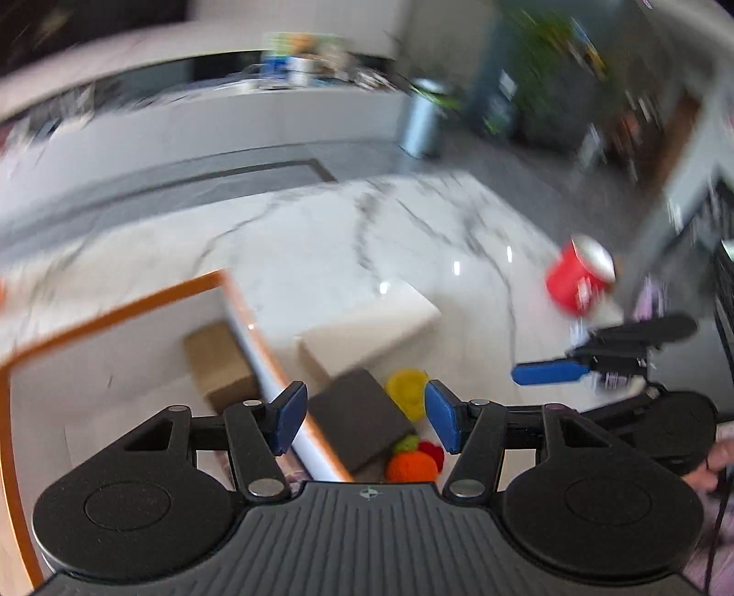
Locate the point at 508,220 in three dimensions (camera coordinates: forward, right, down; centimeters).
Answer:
(61.5, 27.3, -16.8)

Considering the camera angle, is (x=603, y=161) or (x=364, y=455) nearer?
(x=364, y=455)

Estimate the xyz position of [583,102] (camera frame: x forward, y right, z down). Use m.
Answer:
(2.241, 1.963, -1.868)

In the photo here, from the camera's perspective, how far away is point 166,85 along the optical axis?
125.2 centimetres

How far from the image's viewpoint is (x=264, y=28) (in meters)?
1.245

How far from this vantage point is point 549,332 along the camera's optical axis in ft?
1.388

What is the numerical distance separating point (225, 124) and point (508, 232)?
140.1cm

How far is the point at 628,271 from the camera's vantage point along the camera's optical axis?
1.509 m

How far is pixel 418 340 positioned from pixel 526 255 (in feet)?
0.990

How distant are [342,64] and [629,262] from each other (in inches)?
78.25

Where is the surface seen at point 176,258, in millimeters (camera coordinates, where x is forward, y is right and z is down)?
(394, -248, -63)

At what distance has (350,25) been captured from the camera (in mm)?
1422

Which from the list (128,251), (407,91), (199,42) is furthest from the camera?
(407,91)

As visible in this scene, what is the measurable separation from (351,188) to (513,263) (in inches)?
11.92

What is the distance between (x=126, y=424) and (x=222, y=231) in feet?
0.965

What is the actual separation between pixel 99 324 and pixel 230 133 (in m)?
1.535

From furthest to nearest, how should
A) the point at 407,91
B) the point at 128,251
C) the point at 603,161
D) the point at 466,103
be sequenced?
the point at 603,161 > the point at 466,103 > the point at 407,91 > the point at 128,251

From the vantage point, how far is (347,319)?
340 mm

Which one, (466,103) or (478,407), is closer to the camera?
(478,407)

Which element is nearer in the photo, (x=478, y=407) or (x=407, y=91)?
(x=478, y=407)

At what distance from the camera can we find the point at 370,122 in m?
1.727

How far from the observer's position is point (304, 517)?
0.169 ft

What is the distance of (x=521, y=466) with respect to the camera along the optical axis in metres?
0.286
